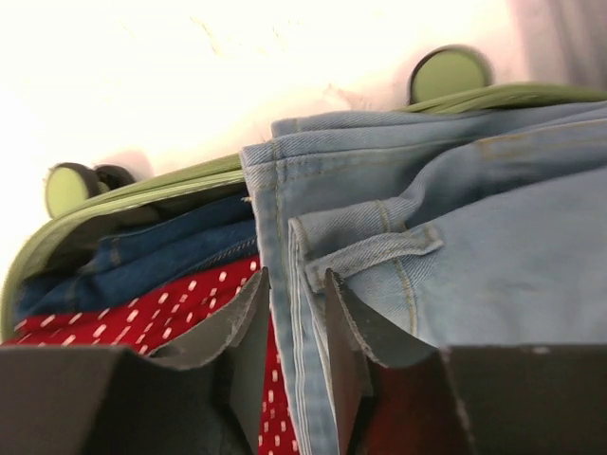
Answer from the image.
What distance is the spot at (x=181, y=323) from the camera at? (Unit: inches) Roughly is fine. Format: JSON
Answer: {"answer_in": 8}
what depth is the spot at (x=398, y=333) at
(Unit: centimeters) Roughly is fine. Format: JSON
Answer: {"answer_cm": 9}
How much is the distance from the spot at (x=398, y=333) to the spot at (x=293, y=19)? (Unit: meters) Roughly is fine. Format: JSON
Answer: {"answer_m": 0.31}
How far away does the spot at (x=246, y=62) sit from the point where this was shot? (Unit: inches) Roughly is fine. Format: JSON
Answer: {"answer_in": 13}
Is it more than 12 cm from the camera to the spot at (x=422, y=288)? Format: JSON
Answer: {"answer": true}
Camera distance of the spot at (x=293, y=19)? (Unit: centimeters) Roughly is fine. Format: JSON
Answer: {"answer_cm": 31}
